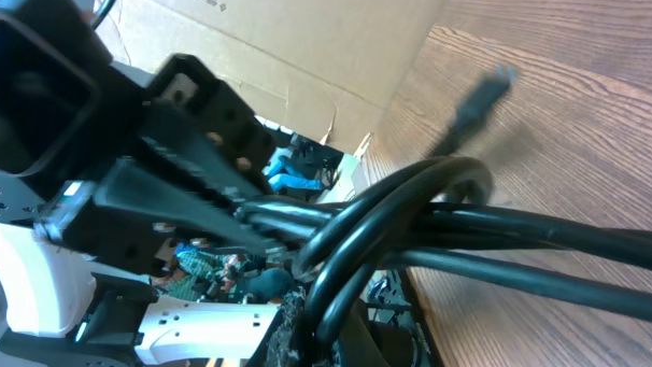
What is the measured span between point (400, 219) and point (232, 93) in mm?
130

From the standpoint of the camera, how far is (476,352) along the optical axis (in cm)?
40.0

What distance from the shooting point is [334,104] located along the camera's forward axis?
2.874ft

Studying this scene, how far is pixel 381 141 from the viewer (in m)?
0.848

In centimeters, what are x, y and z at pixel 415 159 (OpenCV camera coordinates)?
(17.3, -4.6, 67.2)

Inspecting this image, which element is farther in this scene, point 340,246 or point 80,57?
point 80,57

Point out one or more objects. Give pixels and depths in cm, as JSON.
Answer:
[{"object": "cardboard box", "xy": [310, 41], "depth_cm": 80.4}]

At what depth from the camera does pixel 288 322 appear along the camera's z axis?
74mm

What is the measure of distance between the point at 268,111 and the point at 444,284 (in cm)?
59.0

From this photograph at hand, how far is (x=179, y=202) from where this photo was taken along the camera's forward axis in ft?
0.416

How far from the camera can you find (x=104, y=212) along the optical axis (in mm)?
144

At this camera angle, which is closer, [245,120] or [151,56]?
[245,120]

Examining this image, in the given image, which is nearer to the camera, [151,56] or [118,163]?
[118,163]

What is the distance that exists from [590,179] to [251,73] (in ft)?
2.310

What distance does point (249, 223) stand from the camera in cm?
11.9

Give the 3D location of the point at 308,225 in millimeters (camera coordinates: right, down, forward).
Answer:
(-5, 12, 104)

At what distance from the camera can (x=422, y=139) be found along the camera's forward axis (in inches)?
26.36

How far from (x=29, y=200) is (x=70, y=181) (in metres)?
0.100
